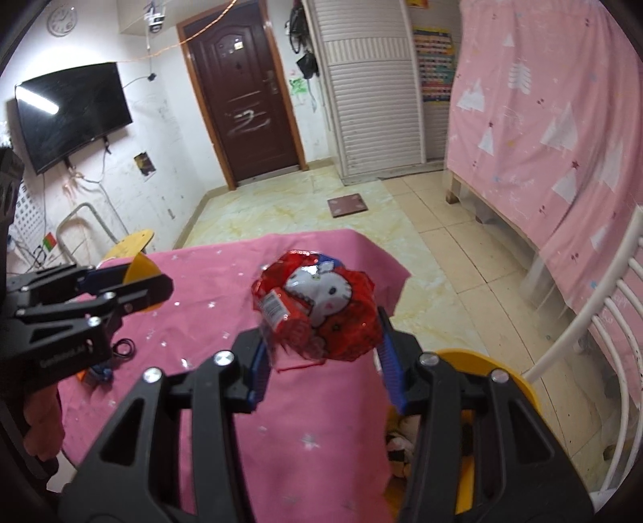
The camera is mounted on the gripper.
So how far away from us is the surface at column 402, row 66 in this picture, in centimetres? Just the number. 141.7
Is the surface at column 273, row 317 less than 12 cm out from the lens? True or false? True.
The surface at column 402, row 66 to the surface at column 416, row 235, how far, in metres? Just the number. 1.306
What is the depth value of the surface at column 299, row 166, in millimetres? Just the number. 2511
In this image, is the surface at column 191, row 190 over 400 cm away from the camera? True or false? False.
